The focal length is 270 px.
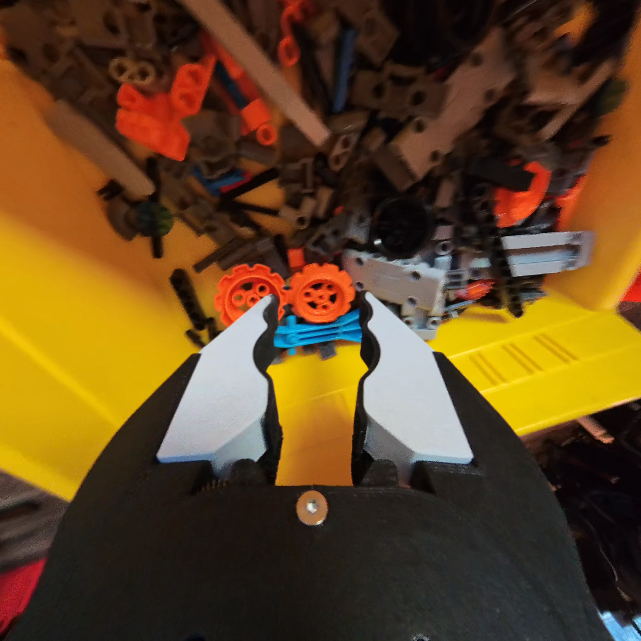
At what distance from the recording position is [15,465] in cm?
7.4

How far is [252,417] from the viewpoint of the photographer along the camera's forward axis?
0.071 meters

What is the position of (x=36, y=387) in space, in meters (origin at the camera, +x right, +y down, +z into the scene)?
(-0.086, 0.020, 0.082)

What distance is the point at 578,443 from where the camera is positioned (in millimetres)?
2477

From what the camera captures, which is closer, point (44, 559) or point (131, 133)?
point (131, 133)

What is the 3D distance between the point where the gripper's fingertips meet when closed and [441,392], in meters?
0.090

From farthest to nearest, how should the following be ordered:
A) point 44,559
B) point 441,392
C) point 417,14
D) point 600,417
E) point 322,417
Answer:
point 600,417, point 44,559, point 322,417, point 417,14, point 441,392

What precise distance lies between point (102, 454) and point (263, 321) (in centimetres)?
6.2

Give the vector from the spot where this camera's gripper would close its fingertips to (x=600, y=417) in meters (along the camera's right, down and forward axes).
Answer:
(2.216, 0.782, 1.975)

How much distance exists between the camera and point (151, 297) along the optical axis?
0.147m

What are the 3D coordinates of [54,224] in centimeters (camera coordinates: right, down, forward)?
(-9.7, -3.5, 9.8)

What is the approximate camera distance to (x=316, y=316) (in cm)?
16.2

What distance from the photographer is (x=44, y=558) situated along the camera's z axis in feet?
5.686

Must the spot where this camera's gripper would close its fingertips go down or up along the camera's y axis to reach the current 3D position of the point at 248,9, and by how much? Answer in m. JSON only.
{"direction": "up", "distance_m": 0.095}

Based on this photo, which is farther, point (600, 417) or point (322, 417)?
point (600, 417)

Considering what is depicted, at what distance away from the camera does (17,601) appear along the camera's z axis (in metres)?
1.561

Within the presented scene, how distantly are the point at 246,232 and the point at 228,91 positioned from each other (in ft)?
0.192

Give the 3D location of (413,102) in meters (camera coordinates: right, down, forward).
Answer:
(0.039, -0.091, 0.112)

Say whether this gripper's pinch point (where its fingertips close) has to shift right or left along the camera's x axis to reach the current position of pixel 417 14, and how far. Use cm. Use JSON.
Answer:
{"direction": "right", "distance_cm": 3.6}

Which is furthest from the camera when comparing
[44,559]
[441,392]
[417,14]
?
[44,559]

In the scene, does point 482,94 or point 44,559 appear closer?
point 482,94

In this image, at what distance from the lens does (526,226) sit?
166 mm

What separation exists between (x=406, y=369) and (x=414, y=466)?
0.030m

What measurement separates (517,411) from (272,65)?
197 millimetres

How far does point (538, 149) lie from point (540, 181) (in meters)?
0.025

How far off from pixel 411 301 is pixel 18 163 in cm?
16.8

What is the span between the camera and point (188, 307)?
0.158 metres
